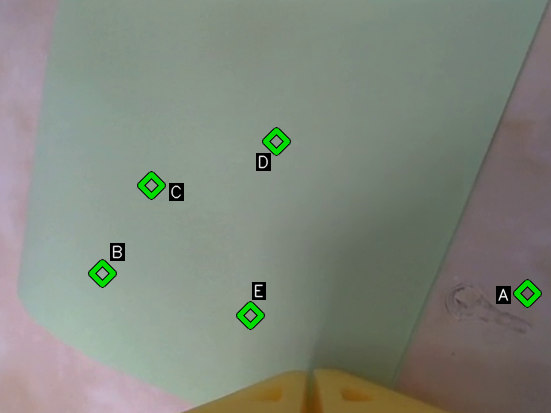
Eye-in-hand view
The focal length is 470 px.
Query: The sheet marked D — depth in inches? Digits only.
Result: 3.5
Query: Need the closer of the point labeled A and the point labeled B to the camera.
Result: point labeled A
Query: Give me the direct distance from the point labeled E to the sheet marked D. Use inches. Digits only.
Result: 1.4
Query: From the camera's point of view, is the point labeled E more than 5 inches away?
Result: no
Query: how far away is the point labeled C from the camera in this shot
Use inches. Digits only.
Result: 4.1
